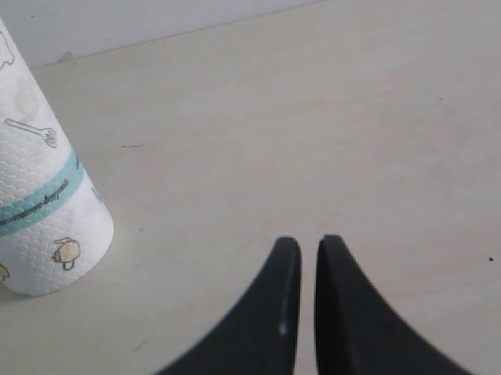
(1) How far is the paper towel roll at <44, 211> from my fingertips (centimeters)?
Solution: 26.0
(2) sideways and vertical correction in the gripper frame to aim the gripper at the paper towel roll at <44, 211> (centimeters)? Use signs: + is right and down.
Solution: [-17.0, 8.0]
